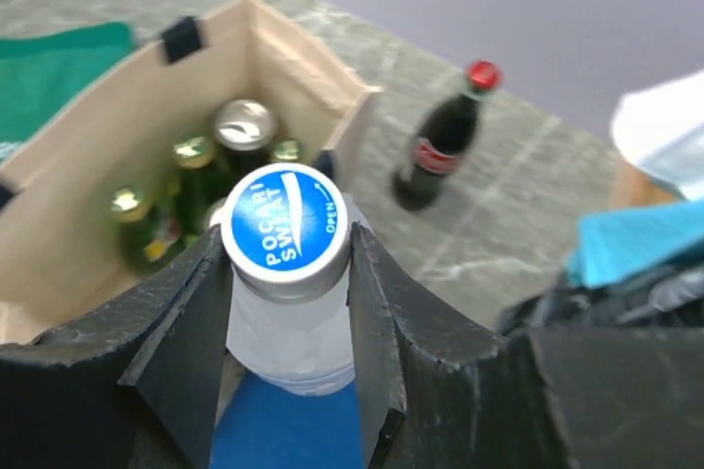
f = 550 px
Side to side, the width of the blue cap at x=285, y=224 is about 28 mm.
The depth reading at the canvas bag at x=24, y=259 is 430 mm.
